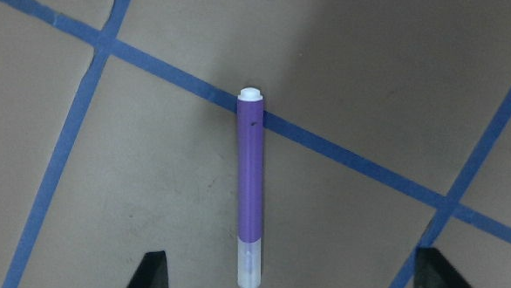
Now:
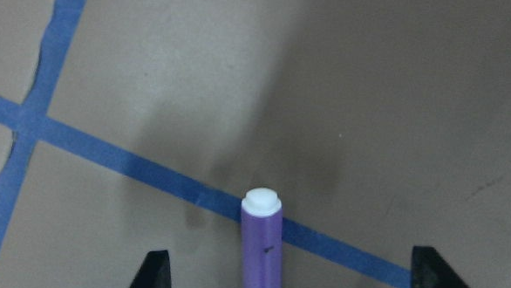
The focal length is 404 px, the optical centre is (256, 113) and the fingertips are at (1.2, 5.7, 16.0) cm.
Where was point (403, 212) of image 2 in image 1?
[339, 107]
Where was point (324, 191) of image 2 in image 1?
[291, 92]
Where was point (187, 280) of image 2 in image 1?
[201, 155]
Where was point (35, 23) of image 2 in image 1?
out of view
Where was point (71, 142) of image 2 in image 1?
[130, 56]
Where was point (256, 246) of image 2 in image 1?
[246, 122]
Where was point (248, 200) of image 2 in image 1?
[242, 94]
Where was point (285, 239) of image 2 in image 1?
[266, 125]
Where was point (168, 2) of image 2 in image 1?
out of view
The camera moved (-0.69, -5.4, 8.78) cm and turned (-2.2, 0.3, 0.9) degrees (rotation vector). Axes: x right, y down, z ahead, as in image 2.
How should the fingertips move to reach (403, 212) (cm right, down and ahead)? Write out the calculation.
In image 1: (339, 107)
Lens distortion: small
Without the rotation = (339, 107) rotated by (2.2, -0.3, -0.9) degrees = (337, 90)
Shift in y = 90 - 212 = -122 px
Pixels from centre = 90 - 113 = -23 px
Depth = (focal length · move down - pixels from centre · move ahead) / shift = (404 · (-5.4) - (-23) · 8.78) / (-122) = (-2181.6 - (-201.94)) / (-122) = -1979.66 / (-122) = 16.2 cm
Right of the camera = (x - centre x) · depth / focal length = (403 - 256) · 16.2 / 404 = 5.9 cm
Down from the camera = (y - centre y) · depth / focal length = (212 - 113) · 16.2 / 404 = 4.0 cm
Offset = (right, down, depth) - fingertips = (5.9, 4.0, 16.2) - (1.2, 5.7, 16.0) = (4.7, -1.7, 0.2) cm
Between the fingers? maybe
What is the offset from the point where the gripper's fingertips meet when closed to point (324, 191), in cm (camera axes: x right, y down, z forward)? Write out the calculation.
In image 1: (291, 92)
Lens distortion: small
Without the rotation = (291, 92) rotated by (2.2, -0.3, -0.9) degrees = (289, 76)
Shift in y = 76 - 191 = -115 px
Pixels from centre = 76 - 113 = -37 px
Depth = (focal length · move down - pixels from centre · move ahead) / shift = (404 · (-5.4) - (-37) · 8.78) / (-115) = (-2181.6 - (-324.86)) / (-115) = -1856.74 / (-115) = 16.1 cm
Right of the camera = (x - centre x) · depth / focal length = (324 - 256) · 16.1 / 404 = 2.7 cm
Down from the camera = (y - centre y) · depth / focal length = (191 - 113) · 16.1 / 404 = 3.1 cm
Offset = (right, down, depth) - fingertips = (2.7, 3.1, 16.1) - (1.2, 5.7, 16.0) = (1.5, -2.6, 0.1) cm
Between the fingers? no
